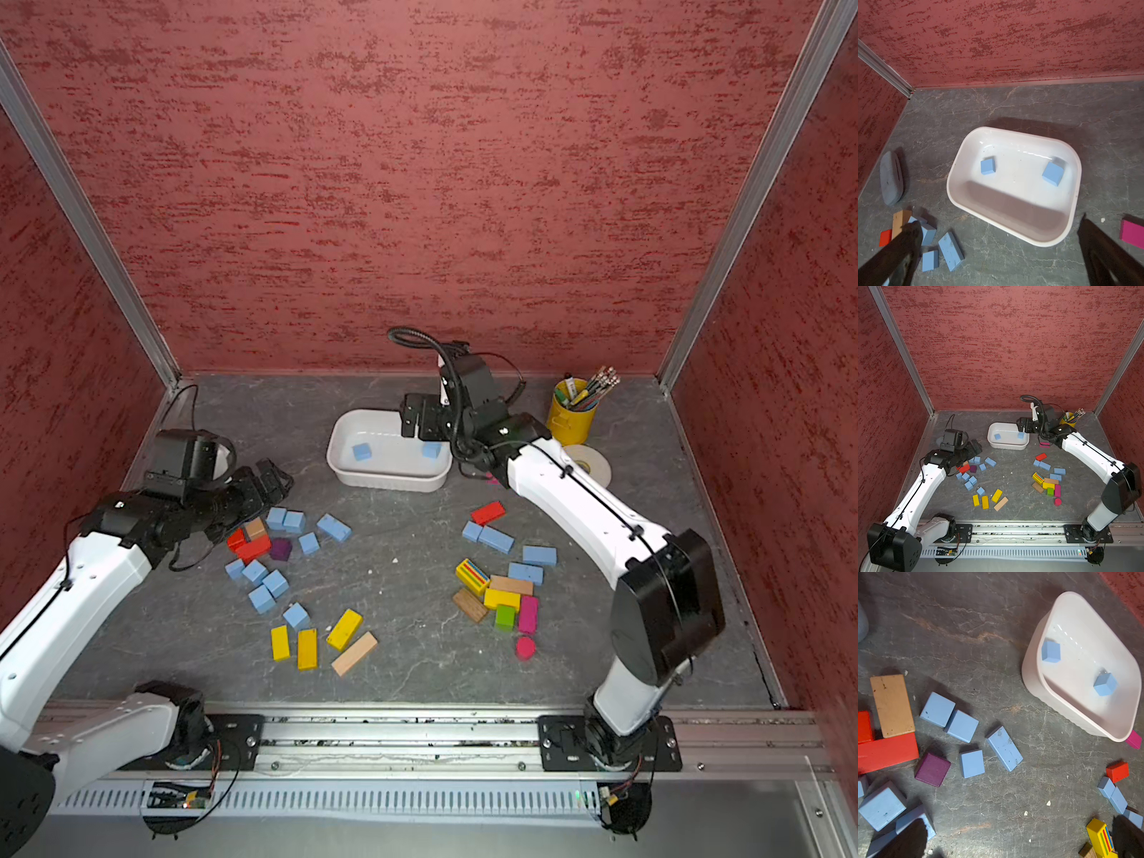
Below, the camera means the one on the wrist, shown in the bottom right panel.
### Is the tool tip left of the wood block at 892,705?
No.

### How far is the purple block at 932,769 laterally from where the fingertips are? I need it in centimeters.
Left by 9.9 centimeters.

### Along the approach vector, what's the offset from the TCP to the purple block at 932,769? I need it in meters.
Approx. 0.106 meters.

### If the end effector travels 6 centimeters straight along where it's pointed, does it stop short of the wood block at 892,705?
Yes.

